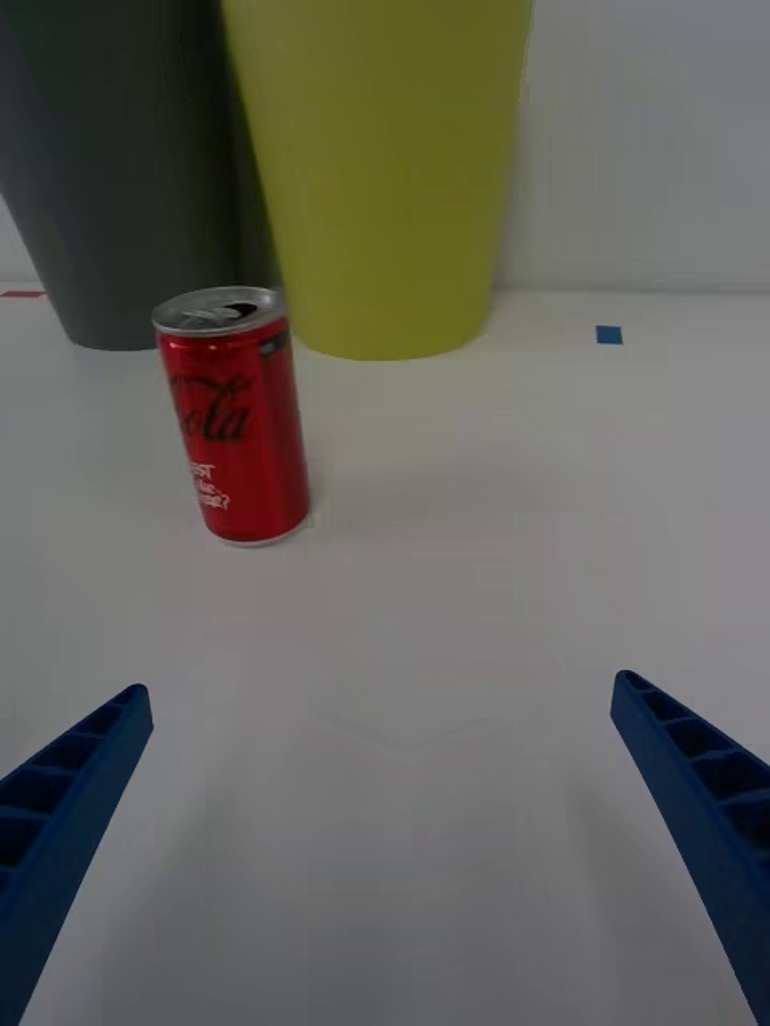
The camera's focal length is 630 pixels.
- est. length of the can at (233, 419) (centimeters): 11
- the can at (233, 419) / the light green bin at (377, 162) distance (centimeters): 22
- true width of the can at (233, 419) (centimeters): 5
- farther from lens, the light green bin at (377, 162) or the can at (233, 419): light green bin
